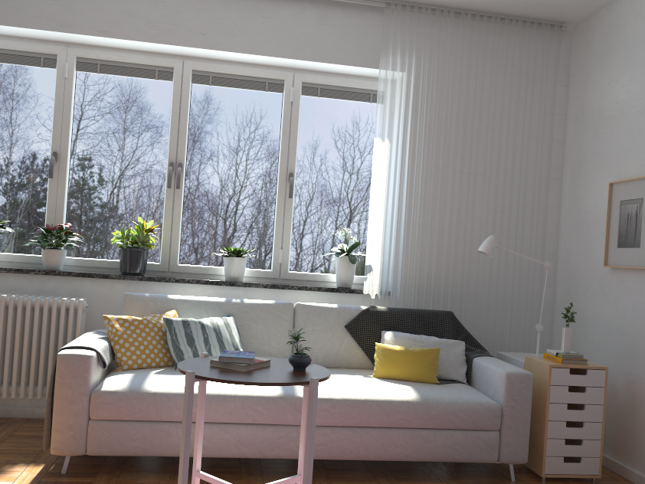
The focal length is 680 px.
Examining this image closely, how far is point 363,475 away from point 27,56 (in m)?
3.43

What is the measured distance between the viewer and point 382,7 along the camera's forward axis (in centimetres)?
467

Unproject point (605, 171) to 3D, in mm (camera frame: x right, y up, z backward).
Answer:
(1804, 451, -4303)

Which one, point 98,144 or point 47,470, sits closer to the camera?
point 47,470

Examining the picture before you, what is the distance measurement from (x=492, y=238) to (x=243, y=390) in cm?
184

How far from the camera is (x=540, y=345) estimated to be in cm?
481

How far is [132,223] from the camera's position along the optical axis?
15.3ft

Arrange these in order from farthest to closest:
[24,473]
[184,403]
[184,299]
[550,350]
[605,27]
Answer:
[605,27] → [184,299] → [550,350] → [24,473] → [184,403]

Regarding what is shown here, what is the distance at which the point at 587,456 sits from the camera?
145 inches

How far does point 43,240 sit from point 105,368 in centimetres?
134

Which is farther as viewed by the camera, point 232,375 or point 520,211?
point 520,211

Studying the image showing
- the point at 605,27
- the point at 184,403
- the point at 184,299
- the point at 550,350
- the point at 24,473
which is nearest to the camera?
the point at 184,403

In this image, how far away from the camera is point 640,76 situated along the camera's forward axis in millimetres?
4012

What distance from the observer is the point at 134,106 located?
4.67m

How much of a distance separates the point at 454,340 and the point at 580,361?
0.75 meters

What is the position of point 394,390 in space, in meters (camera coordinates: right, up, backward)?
(0.39, -0.79, -3.61)

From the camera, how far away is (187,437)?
249cm

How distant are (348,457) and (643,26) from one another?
9.92 feet

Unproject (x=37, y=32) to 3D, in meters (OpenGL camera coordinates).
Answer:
(-1.82, 1.34, -4.40)

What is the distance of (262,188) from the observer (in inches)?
189

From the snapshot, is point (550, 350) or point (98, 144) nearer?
point (550, 350)

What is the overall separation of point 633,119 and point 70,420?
3.54 meters

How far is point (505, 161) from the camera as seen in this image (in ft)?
15.4
